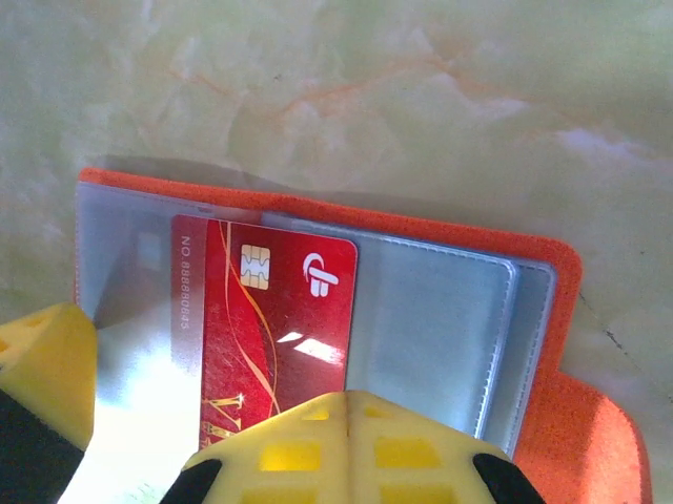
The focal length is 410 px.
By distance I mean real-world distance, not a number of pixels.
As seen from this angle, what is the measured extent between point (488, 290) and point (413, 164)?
3.4 cm

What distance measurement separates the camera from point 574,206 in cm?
8.8

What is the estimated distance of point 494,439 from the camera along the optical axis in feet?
0.32

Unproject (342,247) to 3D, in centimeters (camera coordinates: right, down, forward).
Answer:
(0.1, -0.1, 10.1)

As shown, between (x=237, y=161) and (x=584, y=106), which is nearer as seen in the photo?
(x=584, y=106)

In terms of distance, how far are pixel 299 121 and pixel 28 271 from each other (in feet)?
0.42

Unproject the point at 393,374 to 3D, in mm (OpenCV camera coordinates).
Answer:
(14, 30, 102)

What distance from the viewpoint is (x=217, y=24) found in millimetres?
111

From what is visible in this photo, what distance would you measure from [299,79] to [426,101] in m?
0.03

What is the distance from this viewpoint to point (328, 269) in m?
0.10

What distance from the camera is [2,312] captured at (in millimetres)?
168

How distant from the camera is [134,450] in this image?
0.15 meters

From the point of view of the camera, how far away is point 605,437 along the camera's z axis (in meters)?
0.09

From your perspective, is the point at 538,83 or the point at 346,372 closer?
the point at 538,83

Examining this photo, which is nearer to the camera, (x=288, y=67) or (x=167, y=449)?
(x=288, y=67)

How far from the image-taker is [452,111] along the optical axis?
9.4cm

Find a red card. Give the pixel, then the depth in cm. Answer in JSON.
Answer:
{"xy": [263, 315], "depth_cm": 11.2}

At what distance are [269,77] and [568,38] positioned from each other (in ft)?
0.23
